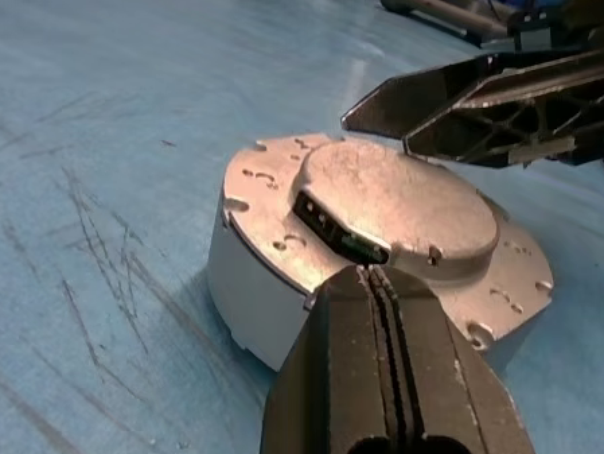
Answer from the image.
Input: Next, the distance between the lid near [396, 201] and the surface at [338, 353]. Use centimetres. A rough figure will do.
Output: ~7 centimetres
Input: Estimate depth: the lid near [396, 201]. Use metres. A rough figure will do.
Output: ~0.13 metres
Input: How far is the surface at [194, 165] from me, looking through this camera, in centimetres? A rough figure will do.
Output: ~21 centimetres
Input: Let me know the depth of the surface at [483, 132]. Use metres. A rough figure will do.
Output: ~0.15 metres
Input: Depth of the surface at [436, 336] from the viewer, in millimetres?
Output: ~71 millimetres
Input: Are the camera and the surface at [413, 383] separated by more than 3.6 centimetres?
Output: yes
